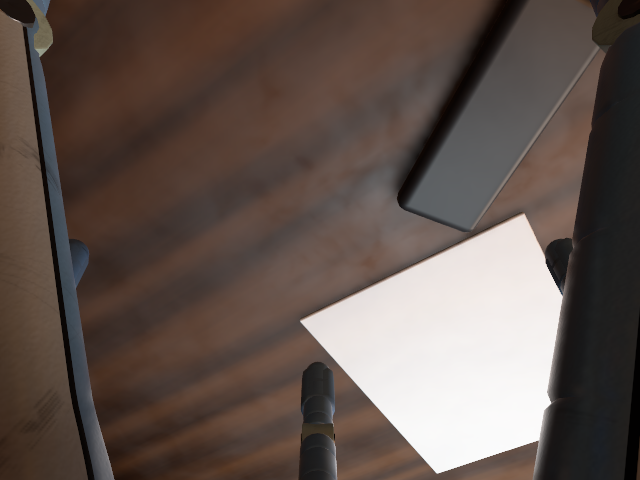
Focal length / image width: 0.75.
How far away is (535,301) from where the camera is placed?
0.322m

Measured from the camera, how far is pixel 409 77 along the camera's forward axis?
24.4 centimetres

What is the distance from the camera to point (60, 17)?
23.0 centimetres

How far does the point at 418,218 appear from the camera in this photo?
290 millimetres

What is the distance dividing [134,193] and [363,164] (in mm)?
134

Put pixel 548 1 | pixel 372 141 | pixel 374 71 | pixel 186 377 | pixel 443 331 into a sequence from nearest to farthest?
pixel 548 1
pixel 374 71
pixel 372 141
pixel 443 331
pixel 186 377

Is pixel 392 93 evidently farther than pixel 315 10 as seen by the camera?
Yes

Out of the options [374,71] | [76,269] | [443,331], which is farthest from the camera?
[443,331]

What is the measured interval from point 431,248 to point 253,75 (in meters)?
0.147

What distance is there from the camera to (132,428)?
1.330ft

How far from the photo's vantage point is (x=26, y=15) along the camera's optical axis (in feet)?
0.215

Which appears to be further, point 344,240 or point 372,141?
point 344,240

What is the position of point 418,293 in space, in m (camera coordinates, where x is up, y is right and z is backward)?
(-0.035, 0.065, -0.318)

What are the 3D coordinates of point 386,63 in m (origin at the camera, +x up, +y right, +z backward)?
(0.088, 0.033, -0.241)

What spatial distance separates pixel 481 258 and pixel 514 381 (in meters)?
0.123

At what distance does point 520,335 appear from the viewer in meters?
0.339

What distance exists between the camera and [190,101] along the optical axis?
0.827 feet

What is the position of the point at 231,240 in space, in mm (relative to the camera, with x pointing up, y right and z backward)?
(0, -55, -300)

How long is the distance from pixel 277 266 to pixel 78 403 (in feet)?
0.876

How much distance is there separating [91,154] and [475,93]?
0.676 feet

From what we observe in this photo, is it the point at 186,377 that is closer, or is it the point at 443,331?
the point at 443,331

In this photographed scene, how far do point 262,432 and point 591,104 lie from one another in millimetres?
337

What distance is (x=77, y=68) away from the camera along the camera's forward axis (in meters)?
0.243
